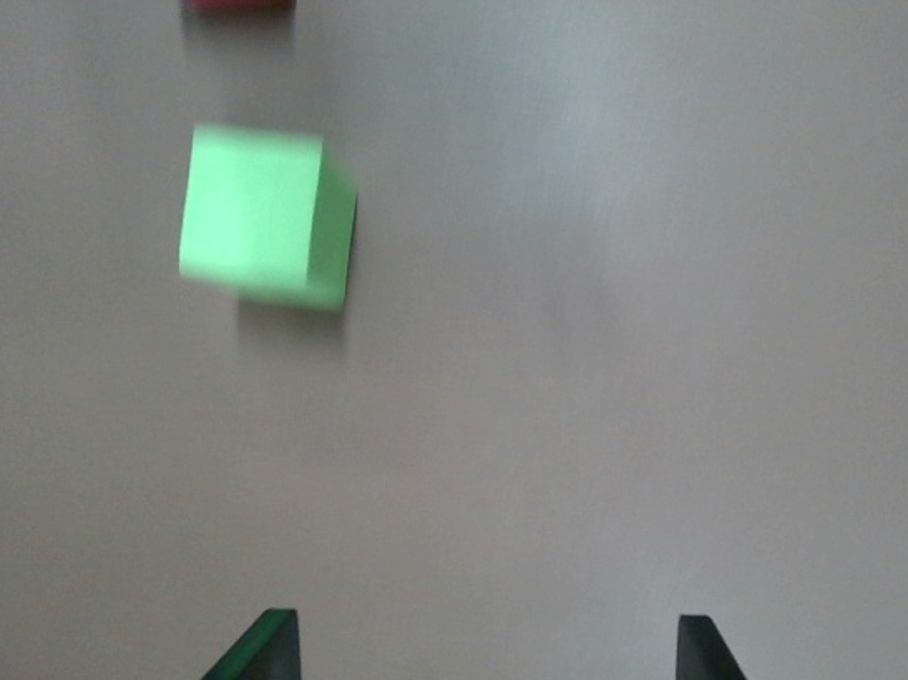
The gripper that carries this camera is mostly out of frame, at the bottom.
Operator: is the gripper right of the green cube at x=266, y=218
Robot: Yes.
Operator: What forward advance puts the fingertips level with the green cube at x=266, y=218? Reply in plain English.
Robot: Looking down the gripper's axis, the fingertips are behind the green cube at x=266, y=218 by 5.2 in.
